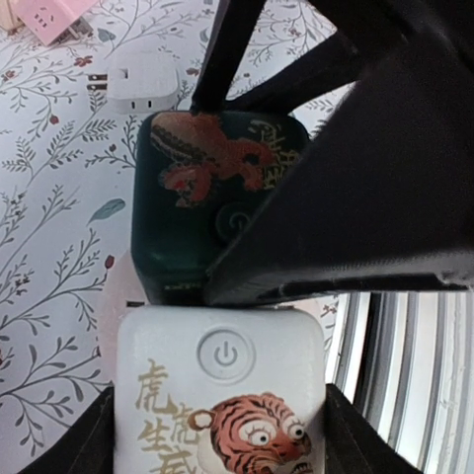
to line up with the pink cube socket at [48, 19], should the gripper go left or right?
left
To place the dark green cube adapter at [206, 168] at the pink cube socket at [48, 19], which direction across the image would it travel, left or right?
left
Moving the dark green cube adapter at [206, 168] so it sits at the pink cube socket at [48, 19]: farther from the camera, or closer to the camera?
farther
